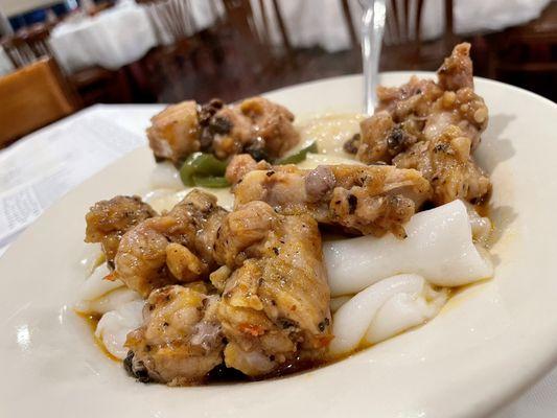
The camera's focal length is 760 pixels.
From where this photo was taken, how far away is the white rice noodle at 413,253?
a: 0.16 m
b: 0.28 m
b
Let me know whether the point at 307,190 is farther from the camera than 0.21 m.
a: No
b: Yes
b
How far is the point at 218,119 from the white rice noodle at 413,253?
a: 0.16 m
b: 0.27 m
a
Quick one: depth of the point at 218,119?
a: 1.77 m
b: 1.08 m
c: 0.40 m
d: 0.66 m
c
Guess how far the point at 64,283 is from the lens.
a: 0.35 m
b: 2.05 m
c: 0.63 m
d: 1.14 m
a
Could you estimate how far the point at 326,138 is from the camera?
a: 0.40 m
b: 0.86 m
a
